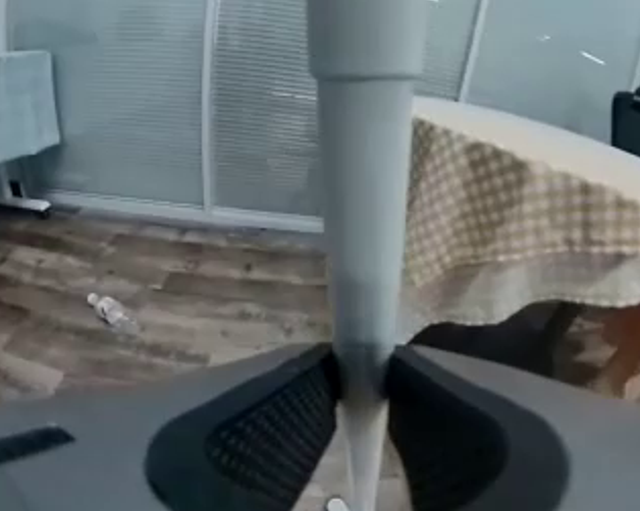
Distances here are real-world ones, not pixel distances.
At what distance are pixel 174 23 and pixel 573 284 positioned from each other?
4.801 feet

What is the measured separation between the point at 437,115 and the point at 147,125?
1258 millimetres

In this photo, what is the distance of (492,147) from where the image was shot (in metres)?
0.327

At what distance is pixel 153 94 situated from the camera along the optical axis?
1136mm

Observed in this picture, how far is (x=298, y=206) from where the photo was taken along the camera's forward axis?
1.467 m

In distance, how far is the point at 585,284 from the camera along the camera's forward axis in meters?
0.290

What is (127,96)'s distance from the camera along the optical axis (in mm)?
1135

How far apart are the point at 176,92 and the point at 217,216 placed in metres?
0.590

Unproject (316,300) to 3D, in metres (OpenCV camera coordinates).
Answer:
(-0.012, 0.166, 1.153)

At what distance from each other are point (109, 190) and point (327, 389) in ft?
5.598

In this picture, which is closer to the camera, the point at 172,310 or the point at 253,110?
the point at 172,310

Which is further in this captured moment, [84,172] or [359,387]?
[84,172]

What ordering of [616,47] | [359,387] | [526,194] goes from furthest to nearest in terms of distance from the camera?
1. [616,47]
2. [526,194]
3. [359,387]

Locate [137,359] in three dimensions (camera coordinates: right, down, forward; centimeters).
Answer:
(-52.6, 31.2, 85.2)

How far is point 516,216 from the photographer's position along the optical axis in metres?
0.319

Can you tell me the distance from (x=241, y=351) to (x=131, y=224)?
88.4cm

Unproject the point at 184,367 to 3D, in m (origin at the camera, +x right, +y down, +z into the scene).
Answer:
(-0.384, 0.324, 0.861)

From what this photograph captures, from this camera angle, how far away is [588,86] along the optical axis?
106.7 cm

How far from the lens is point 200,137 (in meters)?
1.254

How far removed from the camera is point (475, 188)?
0.361m

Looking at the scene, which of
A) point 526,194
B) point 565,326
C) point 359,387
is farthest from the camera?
point 565,326

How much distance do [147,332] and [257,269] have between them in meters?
0.473

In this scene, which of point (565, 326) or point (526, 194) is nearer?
point (526, 194)
